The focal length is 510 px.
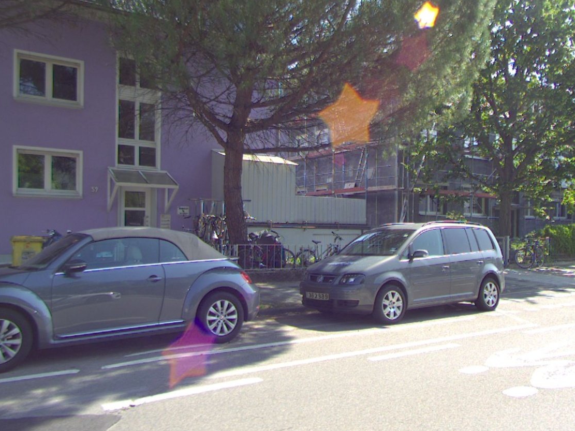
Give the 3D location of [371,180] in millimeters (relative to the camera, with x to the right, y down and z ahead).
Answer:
(4048, -1627, 24440)

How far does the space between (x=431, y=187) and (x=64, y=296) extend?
18368 millimetres

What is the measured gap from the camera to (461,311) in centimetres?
872

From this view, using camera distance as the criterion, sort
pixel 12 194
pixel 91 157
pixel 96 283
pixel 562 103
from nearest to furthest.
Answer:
pixel 96 283, pixel 12 194, pixel 91 157, pixel 562 103

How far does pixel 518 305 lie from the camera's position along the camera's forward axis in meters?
9.43

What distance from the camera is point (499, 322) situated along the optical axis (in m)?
7.67

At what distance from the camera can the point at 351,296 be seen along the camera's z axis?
7942mm

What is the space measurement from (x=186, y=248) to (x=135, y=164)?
11.2 m

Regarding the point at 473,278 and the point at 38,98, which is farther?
the point at 38,98

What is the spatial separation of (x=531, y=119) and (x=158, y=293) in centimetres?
1807

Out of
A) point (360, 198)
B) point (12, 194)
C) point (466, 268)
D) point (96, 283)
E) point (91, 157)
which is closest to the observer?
point (96, 283)

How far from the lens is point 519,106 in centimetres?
1876

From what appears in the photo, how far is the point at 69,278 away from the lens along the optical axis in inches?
223

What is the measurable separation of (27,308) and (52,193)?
11176 mm

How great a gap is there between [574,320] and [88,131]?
46.3 feet

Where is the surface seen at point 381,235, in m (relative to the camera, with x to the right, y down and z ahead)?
(1.89, 0.38, 10.28)

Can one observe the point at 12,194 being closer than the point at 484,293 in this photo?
No

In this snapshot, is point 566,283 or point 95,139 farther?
point 95,139

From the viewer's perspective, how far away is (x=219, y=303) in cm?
663

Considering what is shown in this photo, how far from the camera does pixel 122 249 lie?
6499mm

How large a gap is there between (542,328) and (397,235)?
339cm

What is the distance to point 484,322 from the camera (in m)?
7.67

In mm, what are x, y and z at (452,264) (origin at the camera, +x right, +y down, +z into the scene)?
(2975, 847, 9133)
